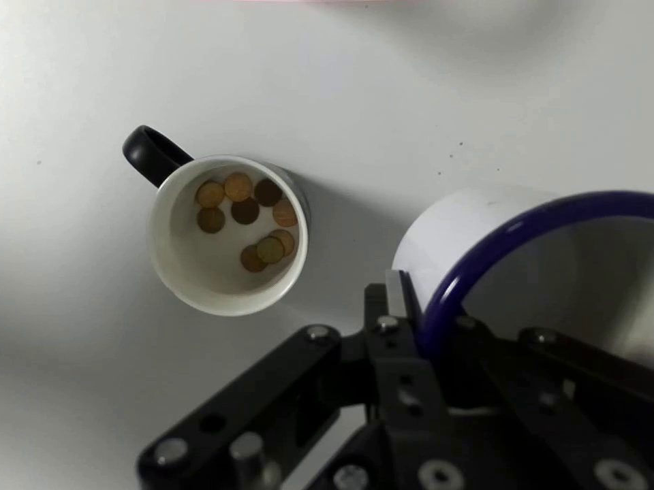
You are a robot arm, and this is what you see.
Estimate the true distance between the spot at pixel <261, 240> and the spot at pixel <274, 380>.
I'd say 9.2 in.
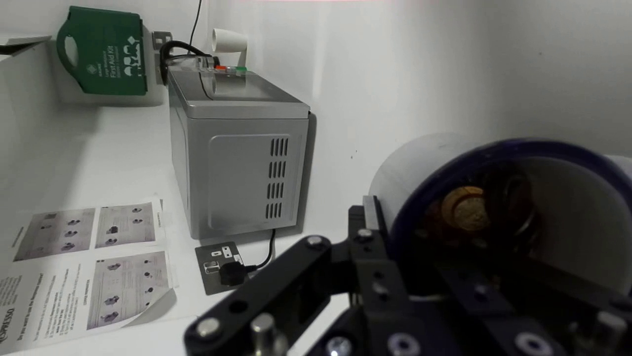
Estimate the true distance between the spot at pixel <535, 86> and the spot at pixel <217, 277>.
I'd say 23.1 in.
